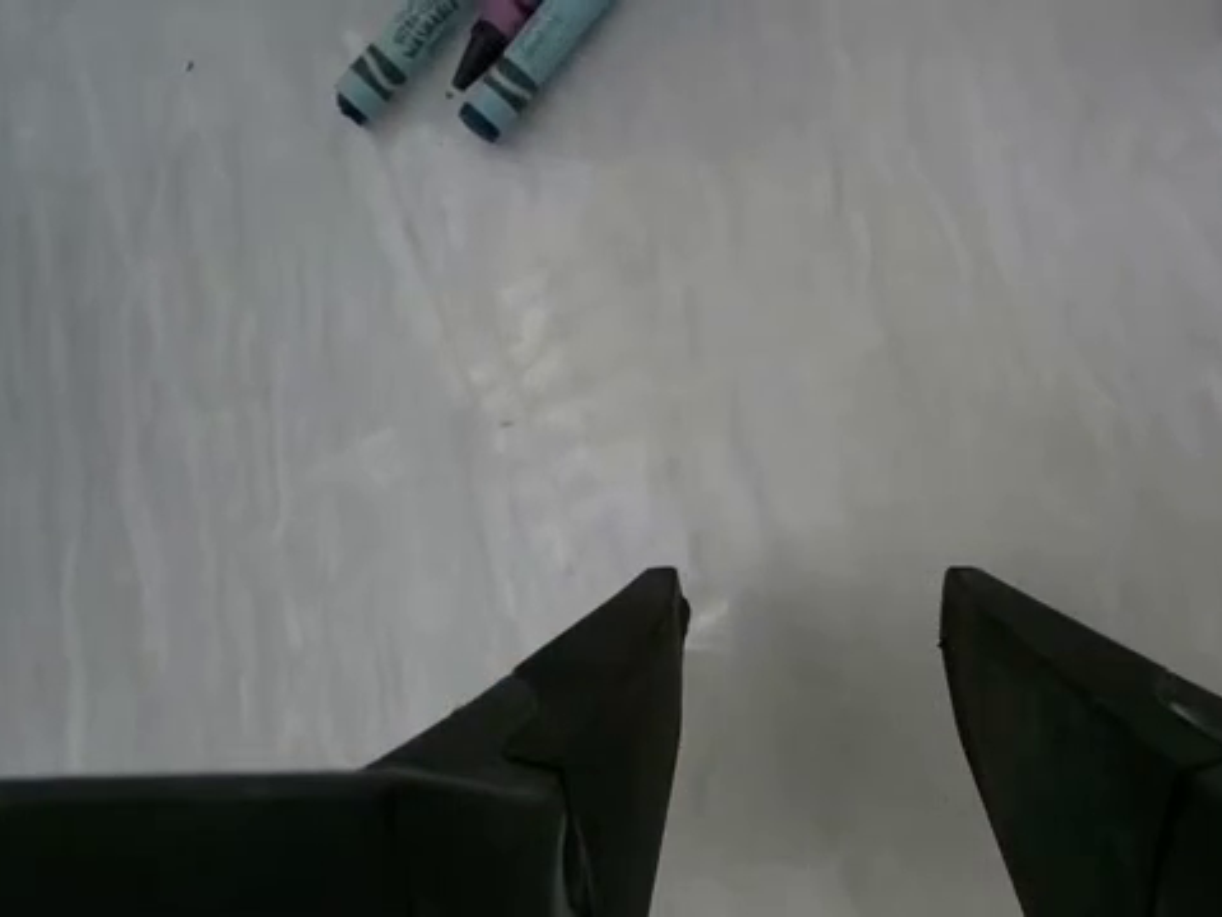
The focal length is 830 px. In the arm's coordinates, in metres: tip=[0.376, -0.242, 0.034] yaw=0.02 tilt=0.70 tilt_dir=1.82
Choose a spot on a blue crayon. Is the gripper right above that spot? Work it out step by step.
Blue crayon: pixel (538, 52)
Spot straight below the gripper: (828, 633)
Error right in the image ≈ -0.051 m
Error up in the image ≈ 0.111 m
Image right, in the arm's axes = (cos(yaw), sin(yaw)) = (cos(0.02), sin(0.02)) = (1.000, 0.020)
Image up, in the arm's axes = (-sin(yaw), cos(yaw)) = (-0.020, 1.000)
Move = error right × image right + error up × image up = -0.051 × (1.000, 0.020) + 0.111 × (-0.020, 1.000) = (-0.053, 0.110) m
Goal = tip + move = (0.376, -0.242) + (-0.053, 0.110) = (0.323, -0.132) m
Distance to move = √((-0.053)² + 0.110²) = 0.122 m
Lined up (within 0.02 m)? 0.122 ≥ 0.02, so no
